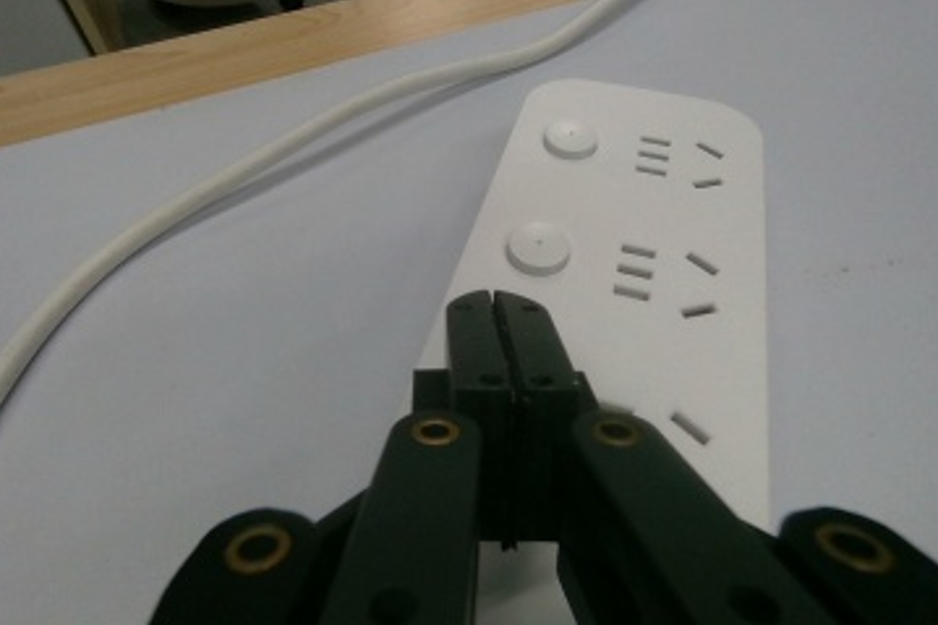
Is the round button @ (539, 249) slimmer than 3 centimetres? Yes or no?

Yes

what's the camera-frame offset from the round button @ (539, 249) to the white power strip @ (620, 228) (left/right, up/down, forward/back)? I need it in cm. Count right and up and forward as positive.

(2.0, 0.6, 0.6)

